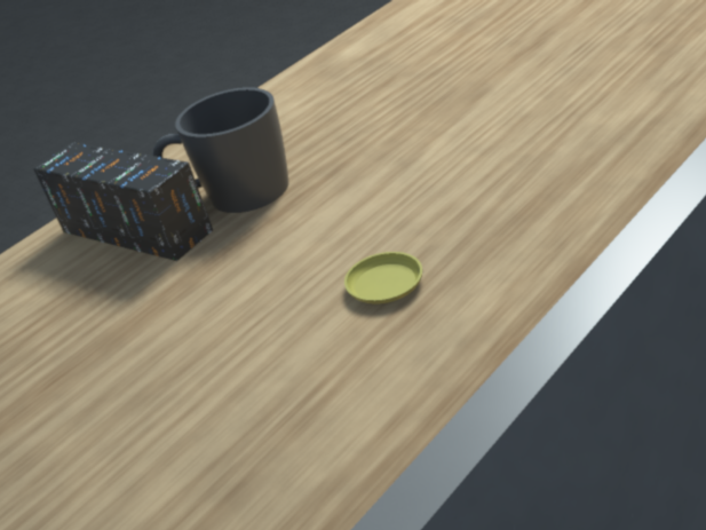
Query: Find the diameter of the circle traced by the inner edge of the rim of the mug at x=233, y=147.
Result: around 0.09 m
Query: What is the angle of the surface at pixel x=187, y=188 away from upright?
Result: around 0°
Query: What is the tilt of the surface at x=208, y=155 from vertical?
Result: around 3°
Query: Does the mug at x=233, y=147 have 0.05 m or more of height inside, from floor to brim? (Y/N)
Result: Y
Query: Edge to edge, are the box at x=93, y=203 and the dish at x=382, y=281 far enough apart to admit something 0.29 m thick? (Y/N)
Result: N
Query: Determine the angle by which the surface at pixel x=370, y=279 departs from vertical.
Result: around 90°
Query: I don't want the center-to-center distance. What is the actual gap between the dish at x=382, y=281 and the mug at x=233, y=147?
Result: around 0.16 m
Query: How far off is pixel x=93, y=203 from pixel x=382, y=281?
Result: around 0.30 m
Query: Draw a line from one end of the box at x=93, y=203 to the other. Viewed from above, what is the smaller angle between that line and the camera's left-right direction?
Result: around 34°
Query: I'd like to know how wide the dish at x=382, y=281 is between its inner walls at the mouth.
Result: around 0.06 m
